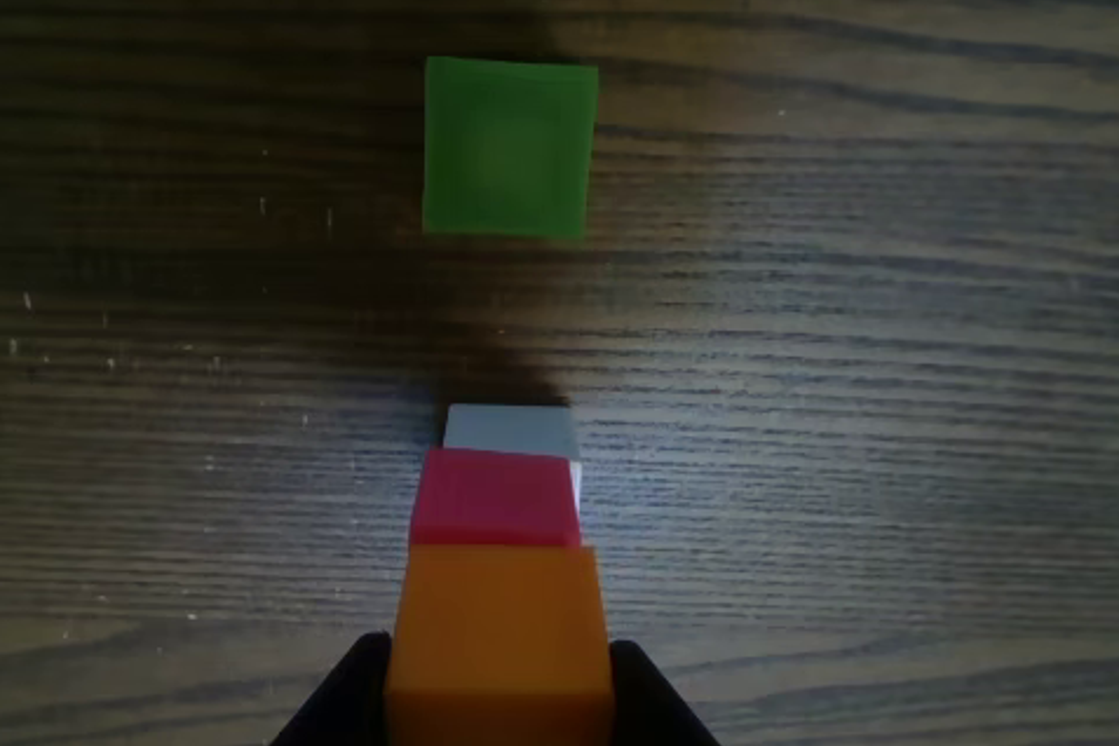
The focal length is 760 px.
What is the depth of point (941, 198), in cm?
14.3
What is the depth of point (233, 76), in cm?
13.7
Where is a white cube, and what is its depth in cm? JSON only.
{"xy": [514, 428], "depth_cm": 15.2}
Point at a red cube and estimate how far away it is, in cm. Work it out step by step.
Location: (498, 498)
Endpoints: (419, 495), (576, 498)
Span in the image = sqrt((576 - 419)^2 + (498 - 495)^2) = 157 px
True span: about 2.5 cm
Depth = focal length * true span / span in the image = 760 * 2.5 / 157 = 12.1 cm
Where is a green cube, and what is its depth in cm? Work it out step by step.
Location: (505, 144)
Endpoints: (504, 236), (512, 63)
Span in the image = sqrt((512 - 504)^2 + (236 - 63)^2) = 173 px
True span: about 2.5 cm
Depth = focal length * true span / span in the image = 760 * 2.5 / 173 = 11.0 cm
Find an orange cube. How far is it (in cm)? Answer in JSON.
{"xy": [503, 613], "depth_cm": 9.1}
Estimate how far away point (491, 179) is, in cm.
11.8
